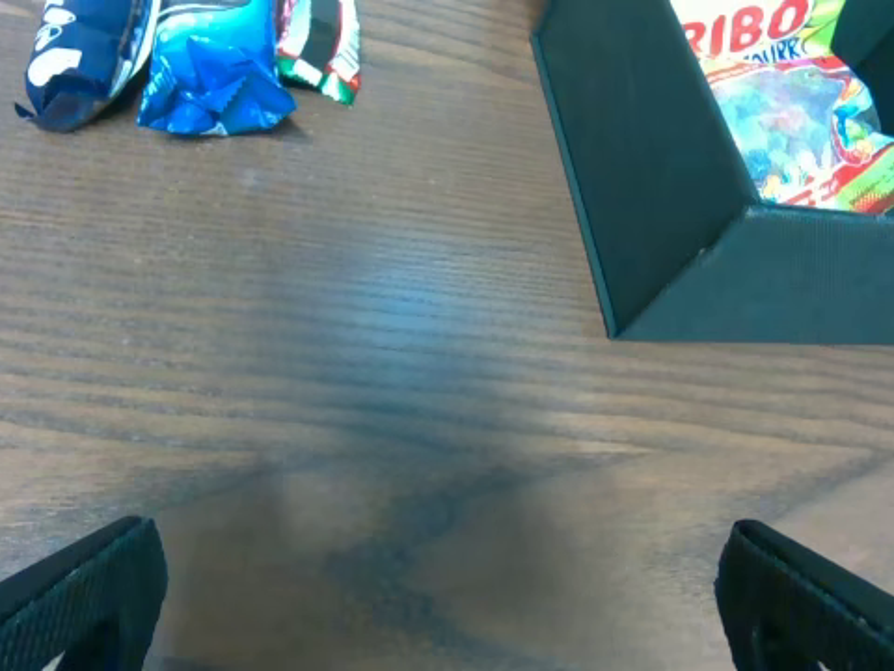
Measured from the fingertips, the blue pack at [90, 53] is 20.6 cm away.
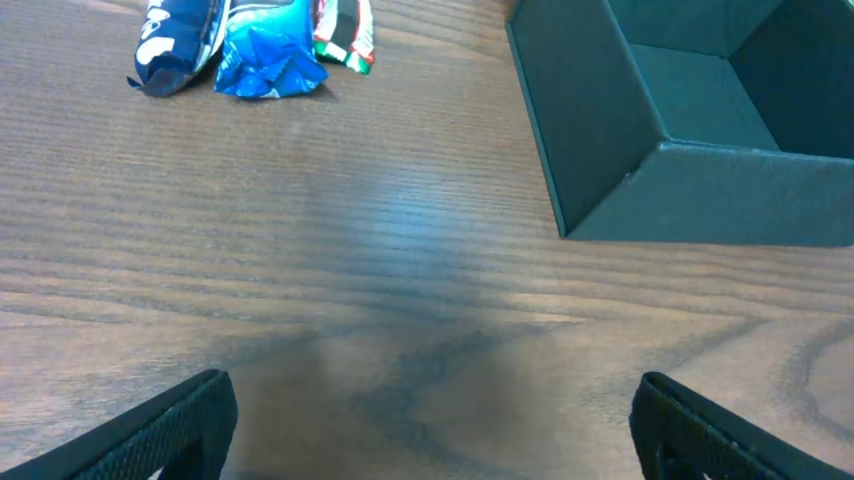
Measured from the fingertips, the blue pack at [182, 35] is 20.9 cm away.
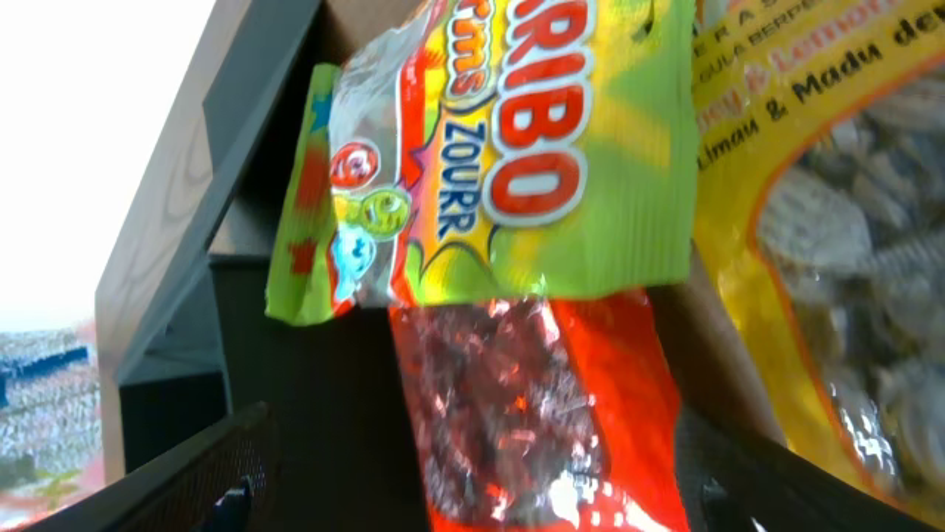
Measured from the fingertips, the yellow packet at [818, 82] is 9.6 cm away.
